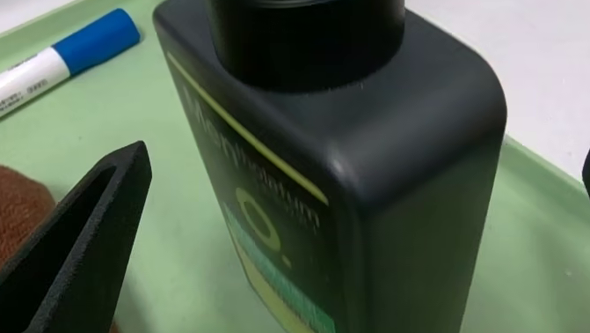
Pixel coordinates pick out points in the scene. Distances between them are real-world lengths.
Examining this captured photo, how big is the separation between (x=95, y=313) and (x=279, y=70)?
0.048 meters

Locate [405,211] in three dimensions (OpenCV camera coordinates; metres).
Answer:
(0.017, 0.007, 0.087)

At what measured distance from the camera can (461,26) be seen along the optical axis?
0.898ft

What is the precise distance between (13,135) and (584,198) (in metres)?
0.230

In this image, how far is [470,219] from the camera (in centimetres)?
10.4

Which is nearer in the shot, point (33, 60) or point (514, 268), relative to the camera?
point (514, 268)

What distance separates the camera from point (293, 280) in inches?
4.83

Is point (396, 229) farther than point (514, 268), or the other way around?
point (514, 268)

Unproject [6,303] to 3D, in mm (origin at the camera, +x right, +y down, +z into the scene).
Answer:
(-41, 19, 82)

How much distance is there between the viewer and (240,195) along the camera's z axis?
0.119 metres

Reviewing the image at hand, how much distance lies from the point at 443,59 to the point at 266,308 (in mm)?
110

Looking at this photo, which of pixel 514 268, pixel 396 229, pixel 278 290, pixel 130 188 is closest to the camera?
pixel 396 229

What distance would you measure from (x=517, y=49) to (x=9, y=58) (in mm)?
243

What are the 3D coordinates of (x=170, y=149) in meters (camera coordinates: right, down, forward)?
(-0.051, -0.007, 0.235)

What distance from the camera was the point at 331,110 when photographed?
85mm

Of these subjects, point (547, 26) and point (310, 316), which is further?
point (547, 26)

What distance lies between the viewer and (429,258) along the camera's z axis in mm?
104

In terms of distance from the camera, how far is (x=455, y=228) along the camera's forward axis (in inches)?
4.03

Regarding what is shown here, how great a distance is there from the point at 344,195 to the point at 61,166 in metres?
0.183

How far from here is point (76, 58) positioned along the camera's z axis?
0.267 meters

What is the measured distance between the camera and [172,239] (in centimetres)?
20.4

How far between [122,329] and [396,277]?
0.372ft

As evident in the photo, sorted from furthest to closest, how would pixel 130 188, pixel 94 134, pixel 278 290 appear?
pixel 94 134, pixel 278 290, pixel 130 188
